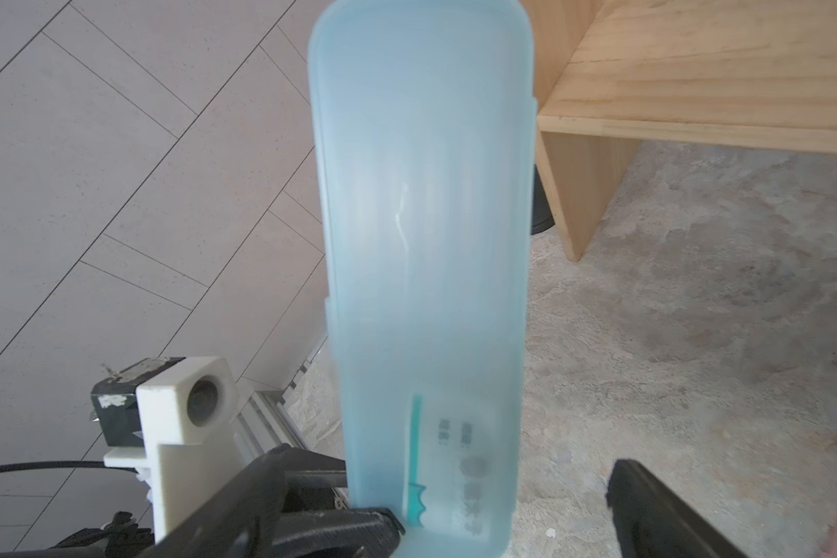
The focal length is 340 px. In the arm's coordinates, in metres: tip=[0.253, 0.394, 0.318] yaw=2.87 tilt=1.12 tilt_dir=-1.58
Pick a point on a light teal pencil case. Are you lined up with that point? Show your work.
Light teal pencil case: at (425, 242)
Spot straight below the gripper: (604, 510)
Gap right in the image ≈ -0.003 m
Gap up in the image ≈ 0.068 m
Image right, in the arm's axes = (cos(yaw), sin(yaw)) = (cos(2.87), sin(2.87)) = (-0.963, 0.268)
Image up, in the arm's axes = (-sin(yaw), cos(yaw)) = (-0.268, -0.963)
Move = gap right × image right + gap up × image up = -0.003 × (-0.963, 0.268) + 0.068 × (-0.268, -0.963) = (-0.015, -0.066) m
Goal = tip + move = (0.253, 0.394) + (-0.015, -0.066) = (0.238, 0.328) m
Distance to move = √((-0.015)² + (-0.066)²) = 0.068 m
Lined up (within 0.02 m)? 0.068 ≥ 0.02, so no
